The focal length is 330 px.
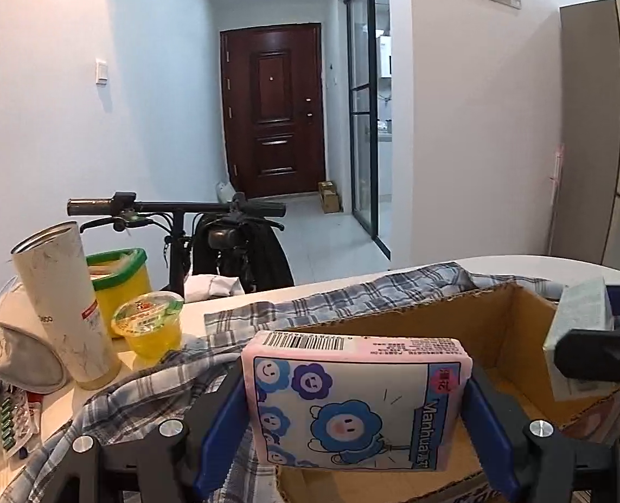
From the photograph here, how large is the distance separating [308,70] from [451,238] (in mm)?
2953

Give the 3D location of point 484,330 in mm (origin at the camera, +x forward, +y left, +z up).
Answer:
(239, -141, -64)

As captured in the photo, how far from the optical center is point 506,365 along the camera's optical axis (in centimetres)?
24.6

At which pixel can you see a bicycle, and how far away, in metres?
(228,239), 1.022 metres

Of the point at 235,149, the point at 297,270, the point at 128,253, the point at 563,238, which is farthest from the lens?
the point at 235,149

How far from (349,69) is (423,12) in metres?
1.675

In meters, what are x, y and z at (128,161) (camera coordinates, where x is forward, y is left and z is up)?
(1.253, 0.794, 0.394)

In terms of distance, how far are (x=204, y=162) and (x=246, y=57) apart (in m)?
1.645

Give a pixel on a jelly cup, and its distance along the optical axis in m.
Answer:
[149,326], 0.305 m

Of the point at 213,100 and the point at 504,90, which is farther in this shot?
the point at 213,100

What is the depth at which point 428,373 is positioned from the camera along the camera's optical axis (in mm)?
89

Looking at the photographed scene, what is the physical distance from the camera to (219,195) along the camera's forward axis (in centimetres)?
321.9

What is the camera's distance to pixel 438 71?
126.0cm

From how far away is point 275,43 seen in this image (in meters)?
3.357

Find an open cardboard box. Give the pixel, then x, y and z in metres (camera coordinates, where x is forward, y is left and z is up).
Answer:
[510, 320], at (0.240, -0.167, -0.057)

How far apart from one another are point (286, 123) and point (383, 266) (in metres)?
2.365

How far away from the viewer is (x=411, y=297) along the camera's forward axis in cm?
41.1

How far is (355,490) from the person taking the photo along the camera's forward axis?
176 millimetres

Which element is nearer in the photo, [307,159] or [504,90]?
[504,90]

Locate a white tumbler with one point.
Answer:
(65,304)

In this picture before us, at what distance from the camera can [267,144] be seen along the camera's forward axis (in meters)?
3.801

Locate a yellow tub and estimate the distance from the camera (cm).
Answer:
[122, 277], 35.3 cm
